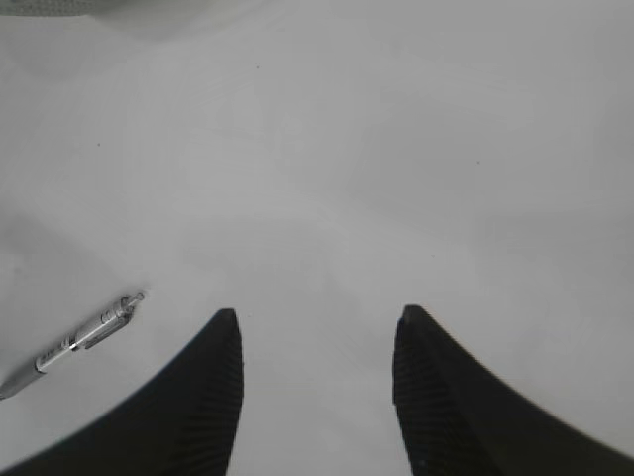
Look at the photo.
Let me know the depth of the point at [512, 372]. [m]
0.293
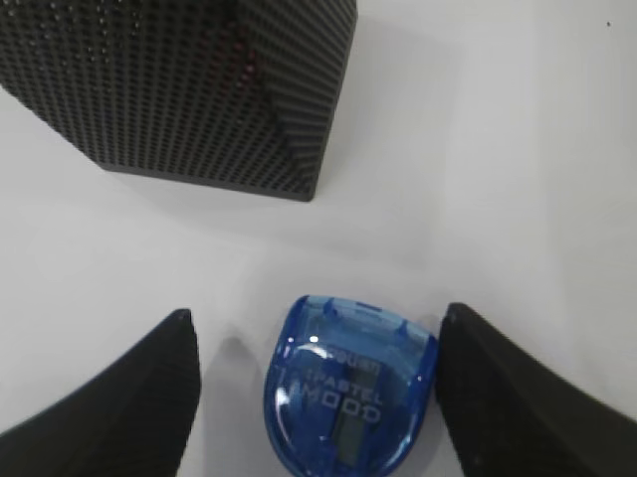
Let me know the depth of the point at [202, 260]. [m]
0.144
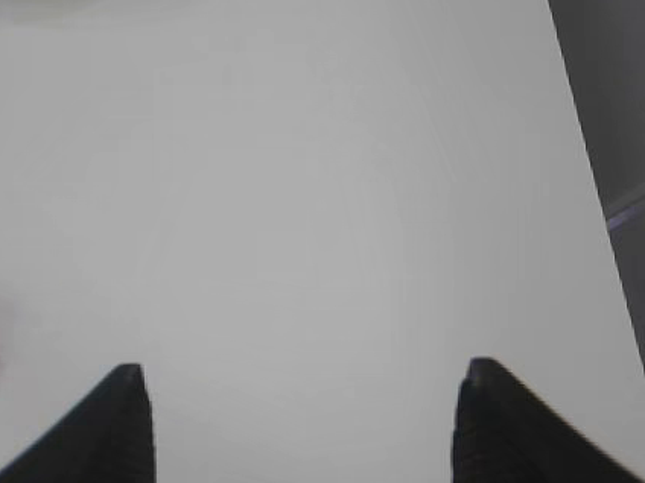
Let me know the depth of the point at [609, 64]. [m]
0.719
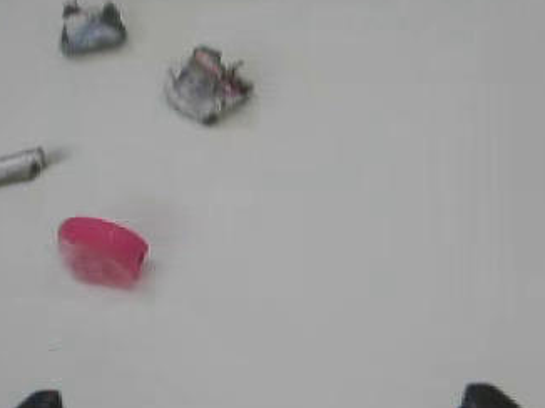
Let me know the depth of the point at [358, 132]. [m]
0.444
